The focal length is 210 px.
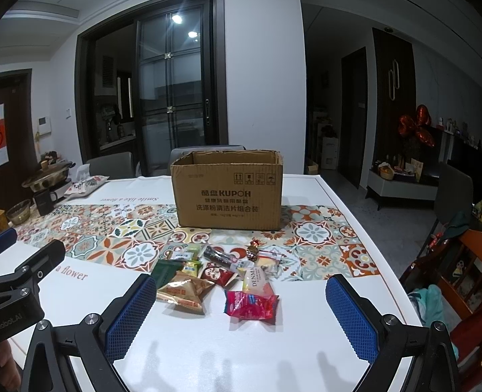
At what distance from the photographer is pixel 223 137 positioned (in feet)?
5.12

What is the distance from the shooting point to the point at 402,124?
6.100 feet

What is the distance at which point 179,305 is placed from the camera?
0.879ft

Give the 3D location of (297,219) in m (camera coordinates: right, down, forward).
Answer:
(0.141, 0.057, 0.498)

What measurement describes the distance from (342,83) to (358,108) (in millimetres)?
750

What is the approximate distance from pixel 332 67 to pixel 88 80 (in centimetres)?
384.5

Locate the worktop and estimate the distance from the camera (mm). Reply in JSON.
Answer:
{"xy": [204, 345], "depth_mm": 209}

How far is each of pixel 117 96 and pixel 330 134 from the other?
3.80 metres

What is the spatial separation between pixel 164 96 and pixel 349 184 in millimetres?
2739

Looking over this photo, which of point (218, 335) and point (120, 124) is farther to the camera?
point (120, 124)

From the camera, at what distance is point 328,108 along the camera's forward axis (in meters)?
3.54

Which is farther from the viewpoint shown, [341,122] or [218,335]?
[341,122]

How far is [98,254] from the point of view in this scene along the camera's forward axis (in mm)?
371

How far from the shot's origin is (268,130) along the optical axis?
151.2 centimetres

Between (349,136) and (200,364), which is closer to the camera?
(200,364)

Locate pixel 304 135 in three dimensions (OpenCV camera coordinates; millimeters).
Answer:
(490, -473, 1503)

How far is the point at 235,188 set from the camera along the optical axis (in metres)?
0.41

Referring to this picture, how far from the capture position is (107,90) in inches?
86.92
